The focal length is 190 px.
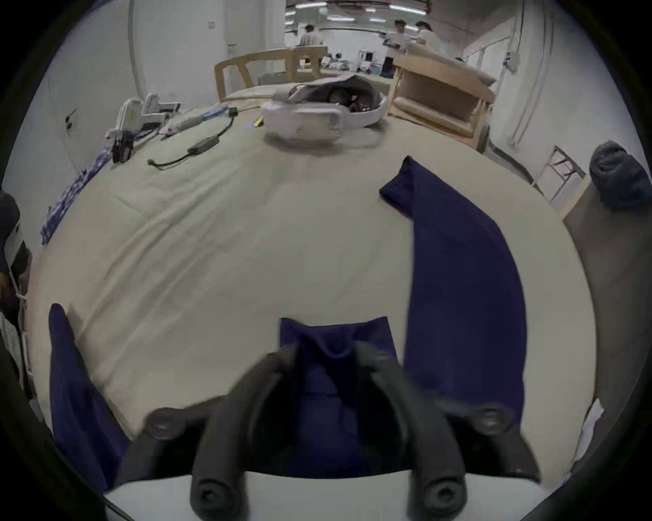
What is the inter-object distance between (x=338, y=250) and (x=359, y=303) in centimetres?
4.8

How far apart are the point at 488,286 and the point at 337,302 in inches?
5.60

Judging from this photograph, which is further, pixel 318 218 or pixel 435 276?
pixel 318 218

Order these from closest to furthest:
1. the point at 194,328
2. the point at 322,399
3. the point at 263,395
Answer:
the point at 263,395
the point at 322,399
the point at 194,328

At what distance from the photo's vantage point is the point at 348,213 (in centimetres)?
18.3

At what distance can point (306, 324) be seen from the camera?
4.95 inches

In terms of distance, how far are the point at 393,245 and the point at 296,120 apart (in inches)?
8.34

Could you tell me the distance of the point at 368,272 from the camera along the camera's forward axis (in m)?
0.150

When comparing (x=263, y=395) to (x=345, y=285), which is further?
(x=345, y=285)

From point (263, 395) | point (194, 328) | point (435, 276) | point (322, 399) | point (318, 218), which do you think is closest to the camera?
point (263, 395)

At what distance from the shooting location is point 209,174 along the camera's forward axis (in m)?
0.218

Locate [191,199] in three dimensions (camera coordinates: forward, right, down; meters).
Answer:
(0.189, -0.162, -0.074)

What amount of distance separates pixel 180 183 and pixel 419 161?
0.364 metres

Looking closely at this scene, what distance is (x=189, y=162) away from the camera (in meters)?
0.241

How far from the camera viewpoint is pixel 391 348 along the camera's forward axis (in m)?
0.113

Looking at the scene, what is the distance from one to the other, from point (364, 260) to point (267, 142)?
0.834ft

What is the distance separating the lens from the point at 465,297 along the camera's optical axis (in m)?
0.132

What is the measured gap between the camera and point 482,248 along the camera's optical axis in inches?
6.53

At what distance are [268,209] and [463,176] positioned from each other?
318mm

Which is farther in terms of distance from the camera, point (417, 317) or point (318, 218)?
point (318, 218)

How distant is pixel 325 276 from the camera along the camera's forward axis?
14.6 cm

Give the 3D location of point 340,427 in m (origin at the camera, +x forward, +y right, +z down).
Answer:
(0.081, 0.008, 0.093)

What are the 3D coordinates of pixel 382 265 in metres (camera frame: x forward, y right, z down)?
(0.154, 0.046, 0.004)
